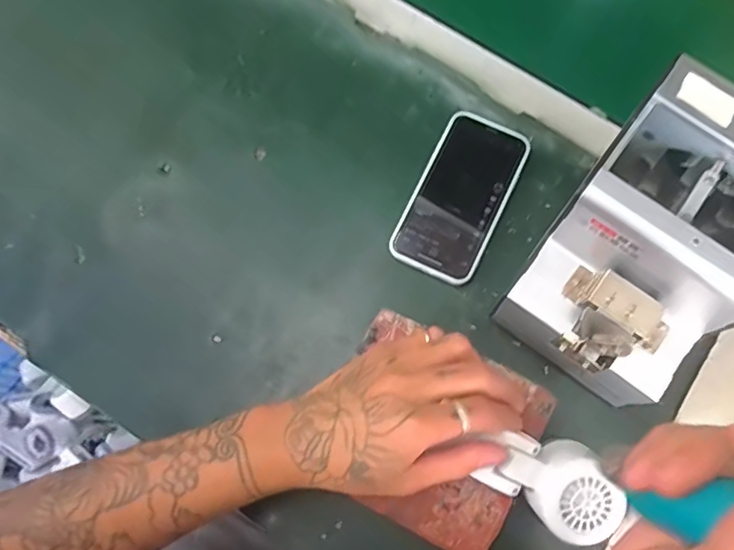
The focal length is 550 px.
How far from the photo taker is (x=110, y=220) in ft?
1.581

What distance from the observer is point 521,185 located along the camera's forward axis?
0.467 meters

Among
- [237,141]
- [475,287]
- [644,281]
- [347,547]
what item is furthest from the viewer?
[237,141]

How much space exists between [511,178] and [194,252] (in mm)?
273

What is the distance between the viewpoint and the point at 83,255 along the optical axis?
1.548ft

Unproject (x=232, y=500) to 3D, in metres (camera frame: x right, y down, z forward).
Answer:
(-0.083, 0.142, 0.348)

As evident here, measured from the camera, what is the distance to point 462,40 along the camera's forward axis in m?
0.525

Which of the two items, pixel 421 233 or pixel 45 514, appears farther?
pixel 421 233

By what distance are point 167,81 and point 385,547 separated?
1.479 ft

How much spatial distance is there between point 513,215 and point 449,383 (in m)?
0.198

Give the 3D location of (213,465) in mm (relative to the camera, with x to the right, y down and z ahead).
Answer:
(-93, 119, 346)

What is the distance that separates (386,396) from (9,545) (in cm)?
24.4

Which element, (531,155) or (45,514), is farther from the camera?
(531,155)

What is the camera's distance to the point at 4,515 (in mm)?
356

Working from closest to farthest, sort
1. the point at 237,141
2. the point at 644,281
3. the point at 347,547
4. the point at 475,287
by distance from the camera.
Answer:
the point at 644,281
the point at 347,547
the point at 475,287
the point at 237,141

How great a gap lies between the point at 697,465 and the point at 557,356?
0.223 meters

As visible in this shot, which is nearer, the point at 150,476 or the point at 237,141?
the point at 150,476

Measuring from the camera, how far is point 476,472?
347mm

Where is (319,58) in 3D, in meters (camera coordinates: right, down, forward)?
(-0.040, -0.194, 0.514)

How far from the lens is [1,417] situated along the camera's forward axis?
1.038 m

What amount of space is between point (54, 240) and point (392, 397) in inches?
12.89

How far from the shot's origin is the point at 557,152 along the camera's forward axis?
46.4 cm

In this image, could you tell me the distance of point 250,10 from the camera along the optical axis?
532 millimetres
